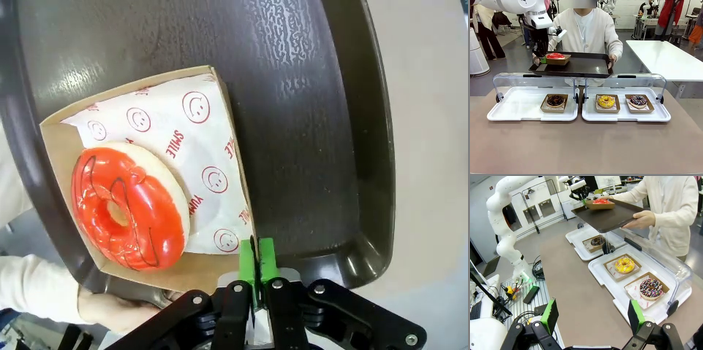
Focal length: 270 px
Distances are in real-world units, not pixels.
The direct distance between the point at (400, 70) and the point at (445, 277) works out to 50.3cm.
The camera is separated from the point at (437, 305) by 54.0cm.
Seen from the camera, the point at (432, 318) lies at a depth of 57.2cm.
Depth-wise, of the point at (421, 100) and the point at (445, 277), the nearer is the point at (421, 100).
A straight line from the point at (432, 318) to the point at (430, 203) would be 49.8cm long.
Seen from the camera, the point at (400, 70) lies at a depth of 32.0cm.
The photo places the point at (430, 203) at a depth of 39.5cm.
